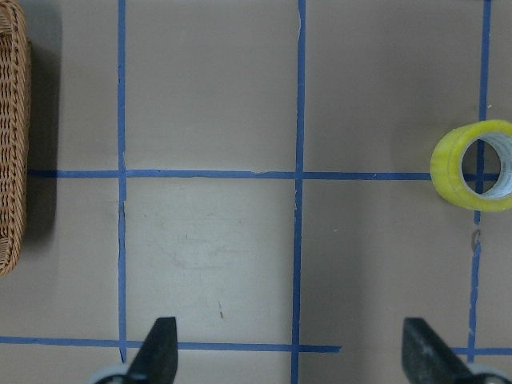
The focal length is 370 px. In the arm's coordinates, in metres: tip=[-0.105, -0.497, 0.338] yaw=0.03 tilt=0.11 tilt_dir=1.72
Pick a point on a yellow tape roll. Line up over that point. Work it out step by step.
Yellow tape roll: pixel (494, 132)
Spot straight below the gripper: (272, 234)
Error right in the image ≈ 0.269 m
Error up in the image ≈ 0.126 m
Image right, in the arm's axes = (cos(yaw), sin(yaw)) = (cos(0.03), sin(0.03)) = (1.000, 0.030)
Image up, in the arm's axes = (-sin(yaw), cos(yaw)) = (-0.030, 1.000)
Move = error right × image right + error up × image up = 0.269 × (1.000, 0.030) + 0.126 × (-0.030, 1.000) = (0.265, 0.134) m
New position = tip + move = (-0.105, -0.497) + (0.265, 0.134) = (0.160, -0.363) m
Length of the move = √(0.265² + 0.134²) = 0.297 m
Lined up before moving (within 0.02 m)? 0.297 ≥ 0.02, so no
